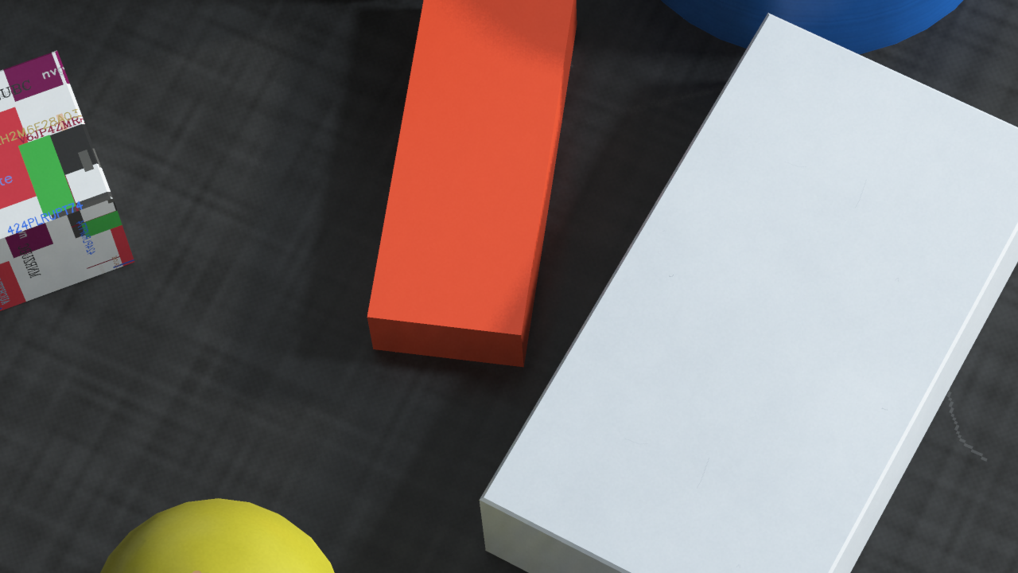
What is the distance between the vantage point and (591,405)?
0.771 metres

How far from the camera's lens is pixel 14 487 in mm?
808

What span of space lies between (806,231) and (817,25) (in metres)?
0.072

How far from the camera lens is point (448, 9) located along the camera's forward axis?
33.00 inches

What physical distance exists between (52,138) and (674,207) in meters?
0.159

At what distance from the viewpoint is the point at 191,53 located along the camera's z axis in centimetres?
85.9

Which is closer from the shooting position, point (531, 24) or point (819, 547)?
point (819, 547)

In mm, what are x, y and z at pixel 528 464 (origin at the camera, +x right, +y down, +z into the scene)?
(5, 43, 765)

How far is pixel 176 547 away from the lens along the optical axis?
740mm

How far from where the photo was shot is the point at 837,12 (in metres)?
0.829

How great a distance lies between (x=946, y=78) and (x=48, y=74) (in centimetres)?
23.8

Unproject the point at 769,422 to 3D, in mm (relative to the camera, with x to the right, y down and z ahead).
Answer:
(63, 33, 767)

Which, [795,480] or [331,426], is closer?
[795,480]

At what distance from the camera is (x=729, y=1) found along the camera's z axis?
2.737 feet

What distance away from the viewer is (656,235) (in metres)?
0.790

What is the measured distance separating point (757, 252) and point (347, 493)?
0.121 metres

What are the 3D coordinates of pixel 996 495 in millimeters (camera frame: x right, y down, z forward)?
(123, 53, 797)

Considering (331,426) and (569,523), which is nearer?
(569,523)

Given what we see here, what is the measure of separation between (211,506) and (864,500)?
156 mm

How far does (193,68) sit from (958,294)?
0.721 feet

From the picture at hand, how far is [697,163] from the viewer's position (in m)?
0.798
